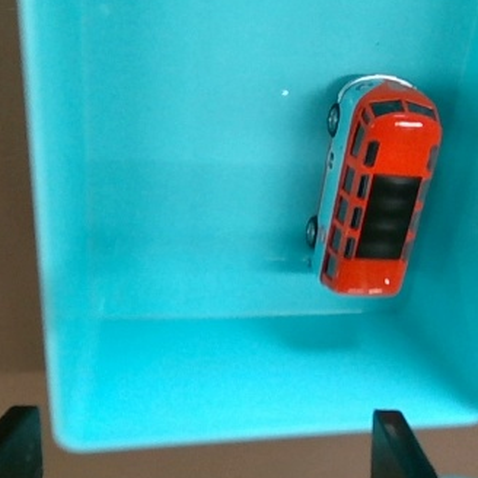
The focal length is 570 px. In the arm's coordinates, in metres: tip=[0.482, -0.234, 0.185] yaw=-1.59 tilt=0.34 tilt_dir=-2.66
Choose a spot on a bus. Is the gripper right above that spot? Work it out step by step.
Bus: at (379, 187)
Going straight down, the gripper lands at: (172, 193)
Gap right in the image ≈ 0.107 m
Gap up in the image ≈ 0.013 m
Image right, in the arm's axes = (cos(yaw), sin(yaw)) = (cos(-1.59), sin(-1.59)) = (-0.019, -1.000)
Image up, in the arm's axes = (-sin(yaw), cos(yaw)) = (1.000, -0.019)
Move = gap right · image right + gap up · image up = 0.107 · (-0.019, -1.000) + 0.013 · (1.000, -0.019) = (0.011, -0.107) m
New position = tip + move = (0.482, -0.234) + (0.011, -0.107) = (0.493, -0.341) m
Length of the move = √(0.011² + (-0.107)²) = 0.108 m
Lined up (within 0.02 m)? 0.108 ≥ 0.02, so no
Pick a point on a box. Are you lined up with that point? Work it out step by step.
Box: at (158, 40)
Going straight down, the gripper lands at: (172, 193)
Gap right in the image ≈ -0.003 m
Gap up in the image ≈ 0.087 m
Image right, in the arm's axes = (cos(yaw), sin(yaw)) = (cos(-1.59), sin(-1.59)) = (-0.019, -1.000)
Image up, in the arm's axes = (-sin(yaw), cos(yaw)) = (1.000, -0.019)
Move = gap right · image right + gap up · image up = -0.003 · (-0.019, -1.000) + 0.087 · (1.000, -0.019) = (0.087, 0.001) m
New position = tip + move = (0.482, -0.234) + (0.087, 0.001) = (0.569, -0.233) m
Length of the move = √(0.087² + 0.001²) = 0.087 m
Lined up (within 0.02 m)? 0.087 ≥ 0.02, so no
